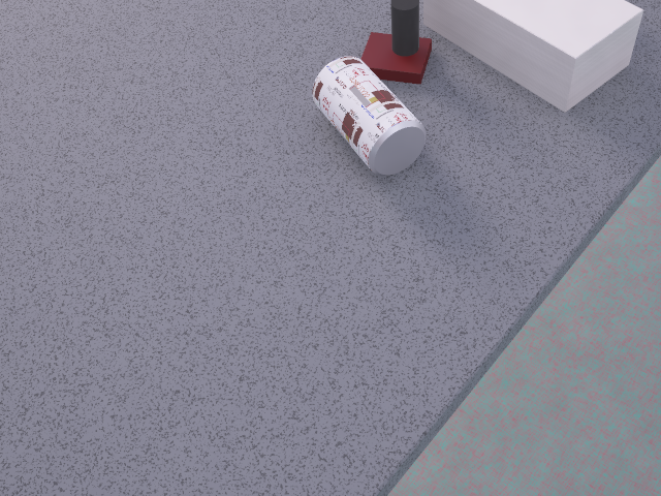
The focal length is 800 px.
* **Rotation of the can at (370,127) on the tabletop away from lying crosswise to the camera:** 61 deg
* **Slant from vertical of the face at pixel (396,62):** 90 deg
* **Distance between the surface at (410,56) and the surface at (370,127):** 16.5 centimetres
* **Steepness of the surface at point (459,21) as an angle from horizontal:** 90 deg
